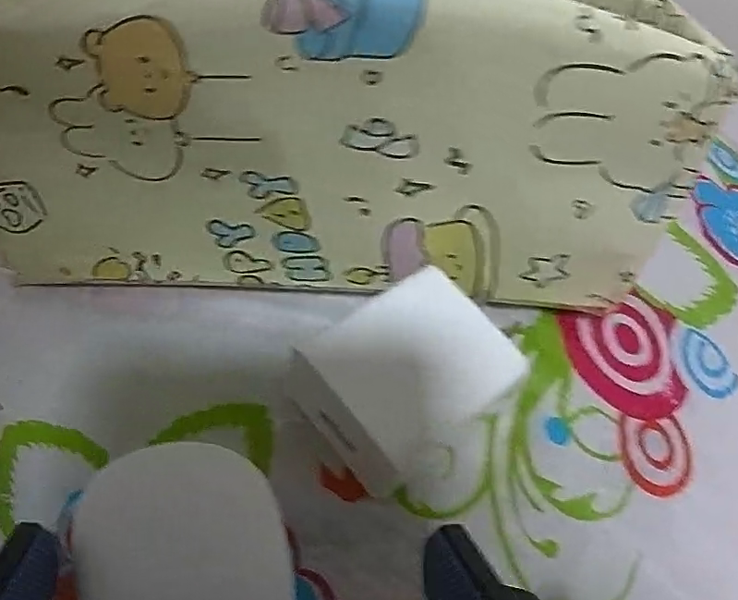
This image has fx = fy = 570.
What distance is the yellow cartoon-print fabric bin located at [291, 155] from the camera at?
It's 12.1 centimeters away.

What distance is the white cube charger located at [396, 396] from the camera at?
It's 12.6 centimeters away.

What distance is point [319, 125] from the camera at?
It's 11.5 centimeters away.

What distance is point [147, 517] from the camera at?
It's 10.5 centimeters away.

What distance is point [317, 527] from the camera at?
It's 12.8 centimeters away.

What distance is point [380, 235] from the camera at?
It's 14.3 centimeters away.

